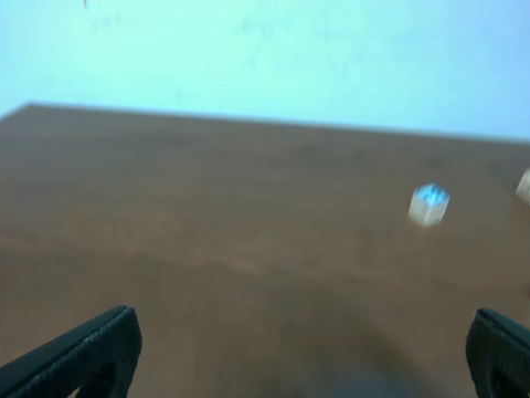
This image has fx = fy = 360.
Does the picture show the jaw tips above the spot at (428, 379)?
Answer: yes
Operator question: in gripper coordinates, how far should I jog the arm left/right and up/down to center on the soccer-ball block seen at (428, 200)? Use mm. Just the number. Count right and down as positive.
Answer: +146, +109
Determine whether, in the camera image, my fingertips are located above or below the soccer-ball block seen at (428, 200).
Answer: below
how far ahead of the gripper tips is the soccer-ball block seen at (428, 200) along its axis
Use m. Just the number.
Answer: 0.296
